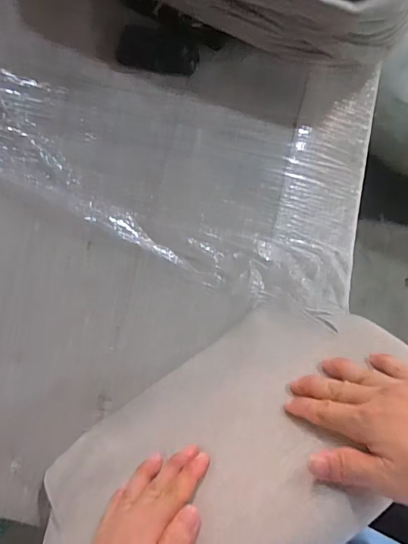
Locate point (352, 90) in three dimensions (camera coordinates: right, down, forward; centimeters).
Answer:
(20.4, -25.0, 59.0)

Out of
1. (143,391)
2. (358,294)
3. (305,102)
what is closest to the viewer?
(143,391)

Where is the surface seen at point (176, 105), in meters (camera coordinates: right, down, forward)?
(-0.037, -0.224, 0.577)

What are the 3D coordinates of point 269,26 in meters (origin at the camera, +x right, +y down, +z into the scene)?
(0.082, -0.308, 0.537)

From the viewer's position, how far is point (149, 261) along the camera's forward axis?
0.540 meters

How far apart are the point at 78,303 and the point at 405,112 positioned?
3.154ft

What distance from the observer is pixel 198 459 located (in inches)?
16.07

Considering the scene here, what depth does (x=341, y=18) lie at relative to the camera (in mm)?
518

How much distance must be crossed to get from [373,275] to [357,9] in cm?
90.4

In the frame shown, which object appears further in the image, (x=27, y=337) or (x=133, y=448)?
(x=27, y=337)

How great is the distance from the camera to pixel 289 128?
0.561m

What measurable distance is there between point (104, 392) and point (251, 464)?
0.213 m

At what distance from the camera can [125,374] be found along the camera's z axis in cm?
52.3

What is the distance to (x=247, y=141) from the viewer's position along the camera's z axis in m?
0.566

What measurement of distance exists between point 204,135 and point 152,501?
43.3 centimetres

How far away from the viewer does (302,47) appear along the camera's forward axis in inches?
21.29

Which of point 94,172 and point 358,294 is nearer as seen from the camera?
point 94,172

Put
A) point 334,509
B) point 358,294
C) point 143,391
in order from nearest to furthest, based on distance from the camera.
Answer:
1. point 334,509
2. point 143,391
3. point 358,294

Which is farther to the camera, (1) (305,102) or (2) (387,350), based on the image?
(1) (305,102)

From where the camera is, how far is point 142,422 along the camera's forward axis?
0.490 meters

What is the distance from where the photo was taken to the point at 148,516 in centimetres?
36.8

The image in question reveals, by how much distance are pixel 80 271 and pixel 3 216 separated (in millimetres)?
126

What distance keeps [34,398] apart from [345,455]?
1.207ft
